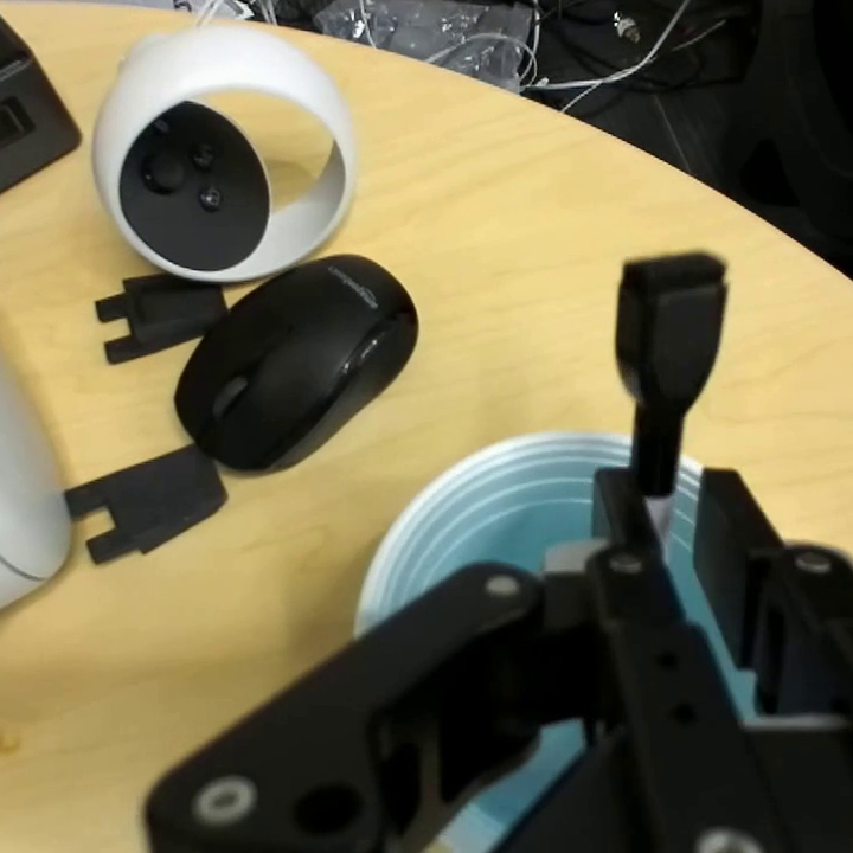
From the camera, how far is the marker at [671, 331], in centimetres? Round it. It's about 15 centimetres away.
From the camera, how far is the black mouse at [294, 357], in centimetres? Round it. It's about 30 centimetres away.
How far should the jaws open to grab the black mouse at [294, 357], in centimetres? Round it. Roughly 6 centimetres.
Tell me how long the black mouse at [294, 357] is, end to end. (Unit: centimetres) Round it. 9 centimetres.
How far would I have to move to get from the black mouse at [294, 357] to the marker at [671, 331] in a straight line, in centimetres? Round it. Around 19 centimetres.
